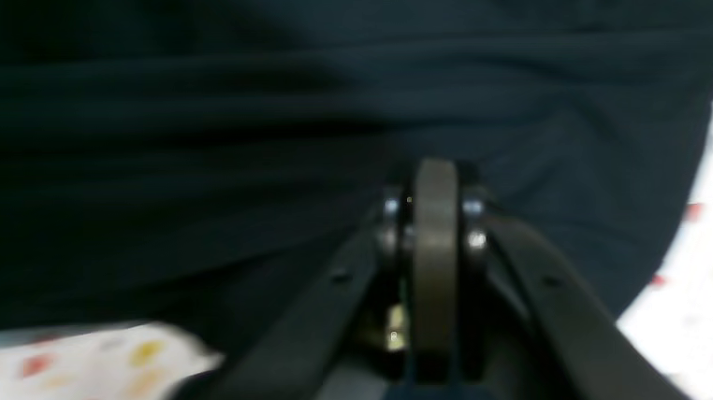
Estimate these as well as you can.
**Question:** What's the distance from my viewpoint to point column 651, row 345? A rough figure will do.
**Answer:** 0.23 meters

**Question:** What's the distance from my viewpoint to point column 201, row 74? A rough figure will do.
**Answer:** 0.26 meters

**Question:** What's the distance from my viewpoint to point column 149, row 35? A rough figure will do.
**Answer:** 0.26 meters

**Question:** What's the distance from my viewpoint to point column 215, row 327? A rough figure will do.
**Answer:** 0.24 meters

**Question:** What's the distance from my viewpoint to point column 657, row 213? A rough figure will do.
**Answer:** 0.24 meters

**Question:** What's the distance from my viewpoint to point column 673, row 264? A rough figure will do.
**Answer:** 0.24 meters

